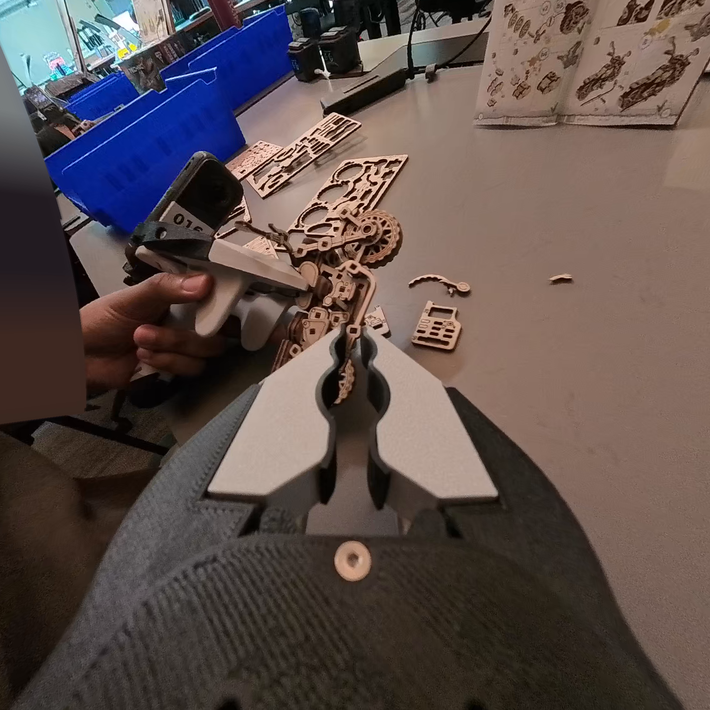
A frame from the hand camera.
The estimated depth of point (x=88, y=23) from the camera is 3754 mm.
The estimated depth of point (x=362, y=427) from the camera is 183 mm.
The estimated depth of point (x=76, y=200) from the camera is 488 mm.
